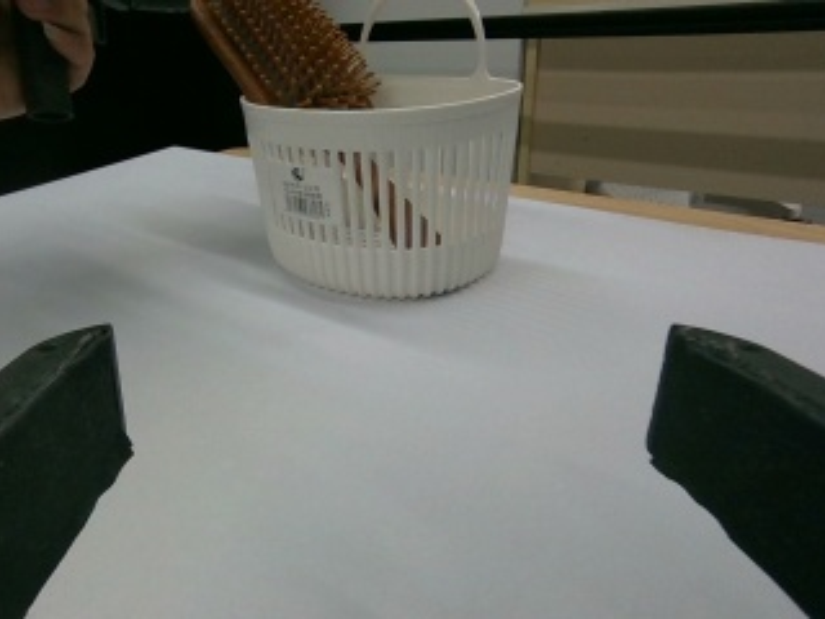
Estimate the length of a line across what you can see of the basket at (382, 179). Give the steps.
Real size ≈ 15.1 cm
Edge pixels: (265, 231), (515, 120)
Size in the image = √((515 - 265)² + (231 - 120)²) = 274 px
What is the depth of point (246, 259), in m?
0.376
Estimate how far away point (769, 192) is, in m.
1.192
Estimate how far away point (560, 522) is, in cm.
17.4
